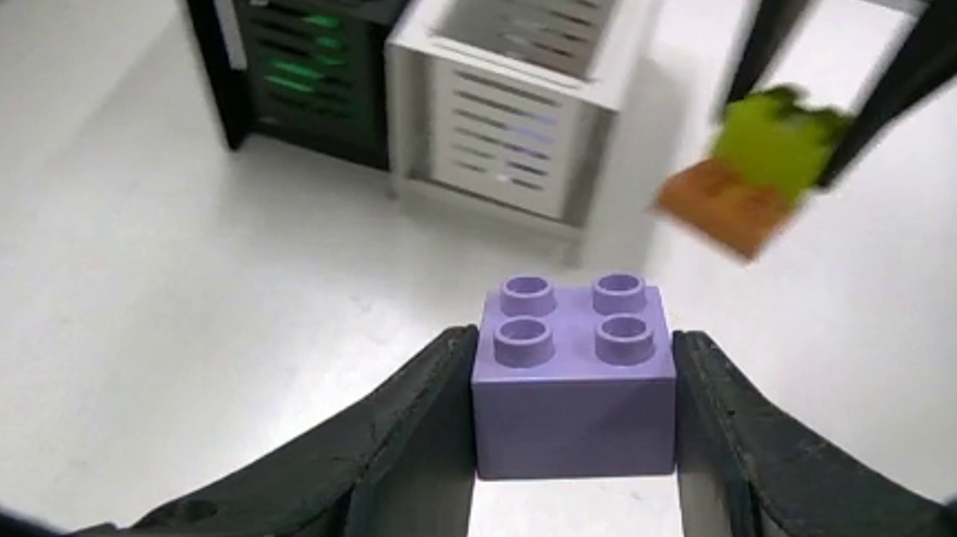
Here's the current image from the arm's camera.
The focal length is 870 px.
Q1. right or left: where does the purple brick @ 573,369 have to go to get to the green lego brick @ 776,143?
A1. Right.

Q2. Would the green lego brick @ 776,143 be narrow enough to fit between fingers spread 6.6 cm apart? True or false?
A2. True.

Q3. With the purple brick @ 573,369 as the fixed target, is the green lego brick @ 776,143 moved down or up in the image?
A3. Down.

Q4. Relative to where the green lego brick @ 776,143 is, is the purple brick @ 573,369 farther from the lens or closer to it?
A4. Closer.

